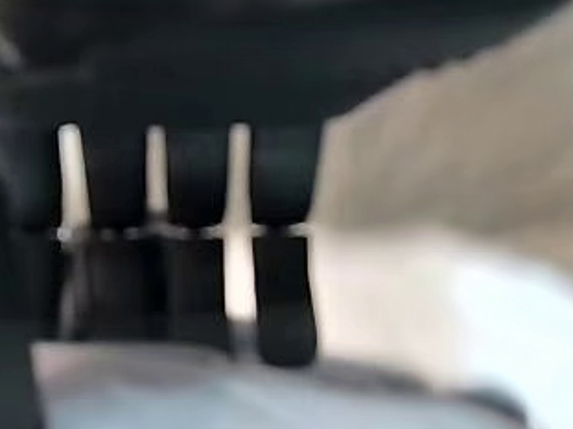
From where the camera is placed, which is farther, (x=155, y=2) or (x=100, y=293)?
(x=100, y=293)

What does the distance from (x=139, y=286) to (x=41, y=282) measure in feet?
0.066

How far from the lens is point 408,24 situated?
0.216ft

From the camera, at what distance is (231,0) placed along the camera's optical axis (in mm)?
59

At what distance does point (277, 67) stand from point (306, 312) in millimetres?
72

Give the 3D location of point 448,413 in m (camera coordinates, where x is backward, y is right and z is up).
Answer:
(-0.127, 0.035, -0.044)

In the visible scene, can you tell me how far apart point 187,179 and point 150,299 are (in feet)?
0.088

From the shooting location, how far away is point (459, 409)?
0.129 meters

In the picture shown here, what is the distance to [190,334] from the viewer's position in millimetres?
116

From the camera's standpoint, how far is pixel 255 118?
7.6 cm

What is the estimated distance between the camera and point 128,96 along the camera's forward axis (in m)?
0.071

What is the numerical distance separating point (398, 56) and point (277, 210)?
63 mm

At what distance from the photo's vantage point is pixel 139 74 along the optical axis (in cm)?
6.6

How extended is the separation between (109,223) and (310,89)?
0.063 m

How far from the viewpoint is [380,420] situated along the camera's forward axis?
0.392ft

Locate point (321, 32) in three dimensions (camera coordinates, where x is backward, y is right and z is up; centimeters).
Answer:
(-6.5, 0.4, 2.0)

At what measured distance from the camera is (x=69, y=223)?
11.6 centimetres

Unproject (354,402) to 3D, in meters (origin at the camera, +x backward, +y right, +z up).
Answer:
(-0.118, 0.014, -0.039)

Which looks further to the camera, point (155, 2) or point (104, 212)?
point (104, 212)

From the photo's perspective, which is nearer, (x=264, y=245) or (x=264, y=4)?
(x=264, y=4)

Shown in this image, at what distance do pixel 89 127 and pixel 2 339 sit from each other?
0.032 m
